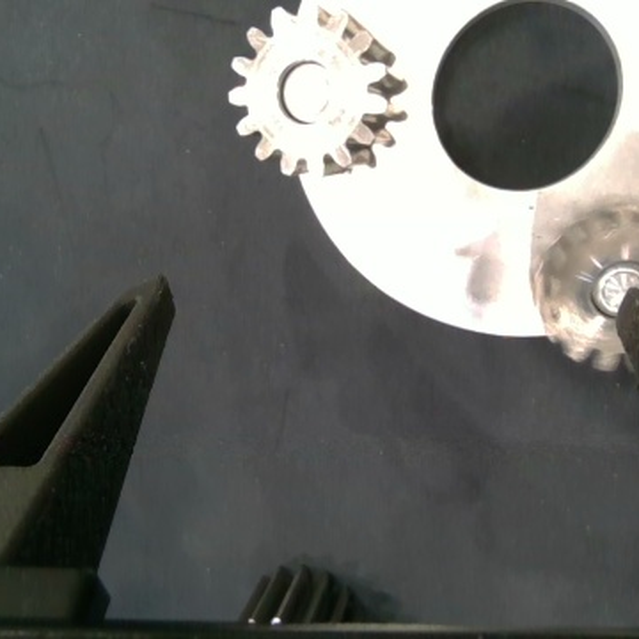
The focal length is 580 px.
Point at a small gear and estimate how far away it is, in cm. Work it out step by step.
Pixel: (318, 89)
Endpoints: (258, 155), (370, 35)
Apparent size = √((370 − 258)² + (155 − 35)²) = 164 px
True size ≈ 4.0 cm
Distance from the camera = focal length × true size ÷ apparent size = 580 × 4.0 ÷ 164 = 14.1 cm
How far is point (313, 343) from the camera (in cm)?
20.6
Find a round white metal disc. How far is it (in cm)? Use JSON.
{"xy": [441, 236], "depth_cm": 17.4}
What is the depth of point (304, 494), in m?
0.225
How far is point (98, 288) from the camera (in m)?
0.221
